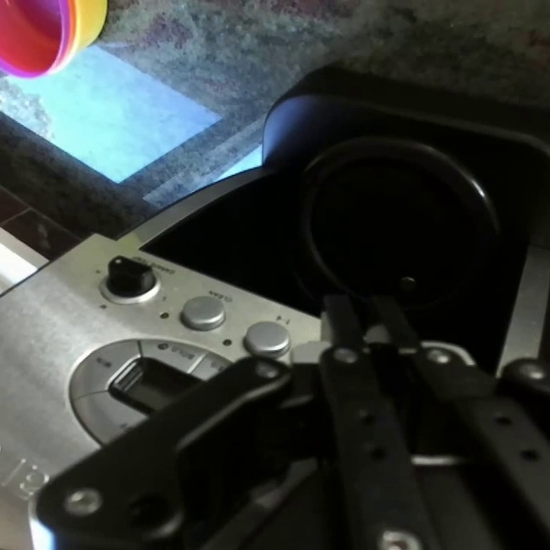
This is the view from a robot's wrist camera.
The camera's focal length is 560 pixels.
Operator: What's the z-distance of the black knob from the camera (centimeters)? No need to be exact. Digits only.
Robot: 19
